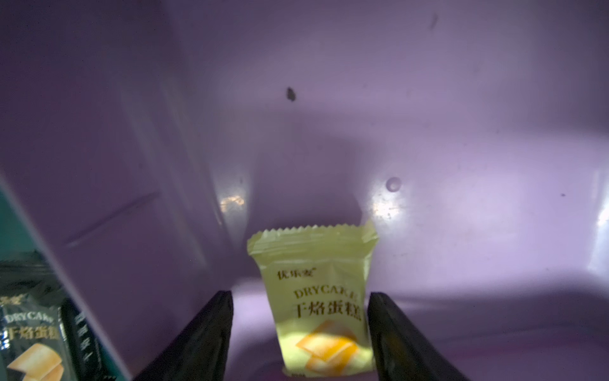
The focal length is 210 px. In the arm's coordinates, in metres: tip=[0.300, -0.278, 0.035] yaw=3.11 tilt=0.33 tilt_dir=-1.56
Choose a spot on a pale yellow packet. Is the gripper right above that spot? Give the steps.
Pale yellow packet: at (316, 297)
Spot straight below the gripper: (301, 307)
Offset right in the image ~ 0.006 m
Offset up in the image ~ 0.006 m
Image right, in the arm's axes = (cos(yaw), sin(yaw)) = (cos(3.11), sin(3.11)) = (-1.000, 0.032)
Image up, in the arm's axes = (-sin(yaw), cos(yaw)) = (-0.032, -1.000)
Move = offset right * image right + offset up * image up = 0.006 * (-1.000, 0.032) + 0.006 * (-0.032, -1.000) = (-0.006, -0.006) m
New position = tip + move = (0.300, -0.278) + (-0.006, -0.006) = (0.294, -0.284) m
Distance to move = sqrt((-0.006)**2 + (-0.006)**2) = 0.008 m
Lined up (within 0.02 m)? 0.008 < 0.02, so yes
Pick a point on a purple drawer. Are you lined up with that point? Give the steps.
Purple drawer: at (461, 148)
Spot straight below the gripper: (301, 307)
Offset right in the image ~ 0.066 m
Offset up in the image ~ 0.065 m
Image right, in the arm's axes = (cos(yaw), sin(yaw)) = (cos(3.11), sin(3.11)) = (-1.000, 0.032)
Image up, in the arm's axes = (-sin(yaw), cos(yaw)) = (-0.032, -1.000)
Move = offset right * image right + offset up * image up = 0.066 * (-1.000, 0.032) + 0.065 * (-0.032, -1.000) = (-0.068, -0.063) m
New position = tip + move = (0.300, -0.278) + (-0.068, -0.063) = (0.232, -0.341) m
Distance to move = sqrt((-0.068)**2 + (-0.063)**2) = 0.093 m
Lined up (within 0.02 m)? 0.093 >= 0.02, so no
